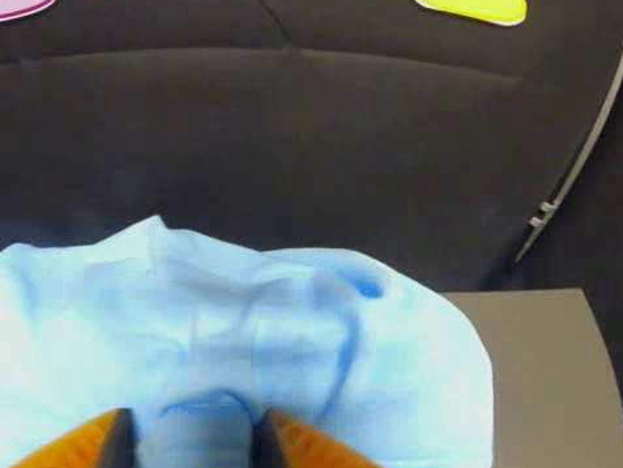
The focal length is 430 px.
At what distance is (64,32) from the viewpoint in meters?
0.374

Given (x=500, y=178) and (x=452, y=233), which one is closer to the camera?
(x=500, y=178)

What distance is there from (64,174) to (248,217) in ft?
0.890

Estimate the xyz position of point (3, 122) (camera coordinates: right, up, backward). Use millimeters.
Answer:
(-390, 176, -435)

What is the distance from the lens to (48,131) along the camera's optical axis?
0.460m

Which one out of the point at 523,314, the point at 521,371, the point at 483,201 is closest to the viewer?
the point at 521,371

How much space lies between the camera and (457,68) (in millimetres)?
460

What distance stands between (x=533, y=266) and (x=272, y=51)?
2.021 ft

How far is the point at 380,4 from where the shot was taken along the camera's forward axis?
1.304 ft

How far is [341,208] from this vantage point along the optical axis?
0.606 metres

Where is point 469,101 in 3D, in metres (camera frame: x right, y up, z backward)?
(0.209, 0.187, -0.495)

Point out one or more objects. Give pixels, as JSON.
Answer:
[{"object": "light blue shirt", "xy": [188, 344]}]

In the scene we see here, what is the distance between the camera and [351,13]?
15.88 inches

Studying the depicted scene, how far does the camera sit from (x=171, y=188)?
55.2cm

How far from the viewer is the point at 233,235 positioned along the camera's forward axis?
2.051 feet

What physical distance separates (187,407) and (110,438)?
3.0 cm

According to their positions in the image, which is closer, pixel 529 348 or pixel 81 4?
pixel 529 348

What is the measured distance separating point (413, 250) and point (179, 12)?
52.1cm
